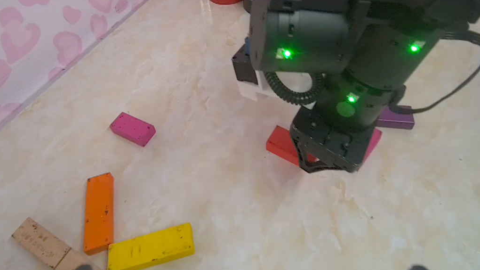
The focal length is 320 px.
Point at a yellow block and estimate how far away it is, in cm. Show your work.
Position in the image: (166, 245)
Edge pixels: (108, 261), (192, 238)
Apparent size = sqrt((192 - 108)^2 + (261 - 238)^2) = 87 px
Actual size: about 9.2 cm
Depth = focal length * actual size / apparent size = 320 * 9.2 / 87 = 33.8 cm
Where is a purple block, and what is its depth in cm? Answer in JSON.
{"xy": [129, 127], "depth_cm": 45.2}
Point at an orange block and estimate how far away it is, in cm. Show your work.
Position in the image: (100, 184)
Edge pixels: (98, 252), (99, 176)
Apparent size = sqrt((99 - 98)^2 + (252 - 176)^2) = 76 px
Actual size: about 8.7 cm
Depth = focal length * actual size / apparent size = 320 * 8.7 / 76 = 36.6 cm
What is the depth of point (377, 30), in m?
0.18
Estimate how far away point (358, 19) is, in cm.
17.2
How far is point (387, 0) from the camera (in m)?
0.17
